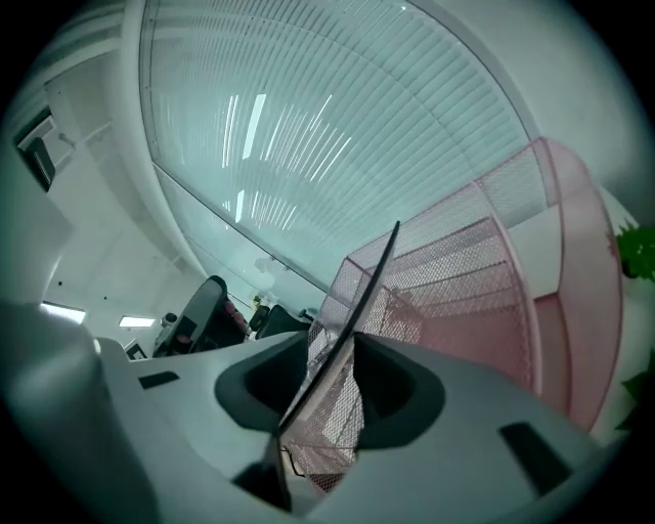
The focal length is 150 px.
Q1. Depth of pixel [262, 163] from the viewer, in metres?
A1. 0.444m

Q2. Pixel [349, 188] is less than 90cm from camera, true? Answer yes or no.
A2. Yes

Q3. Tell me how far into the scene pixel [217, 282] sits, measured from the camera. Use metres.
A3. 0.144m

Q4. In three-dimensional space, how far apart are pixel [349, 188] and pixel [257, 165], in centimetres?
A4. 32.8cm

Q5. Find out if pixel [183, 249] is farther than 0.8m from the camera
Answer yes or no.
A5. Yes

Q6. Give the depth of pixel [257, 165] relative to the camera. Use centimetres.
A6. 45.6cm

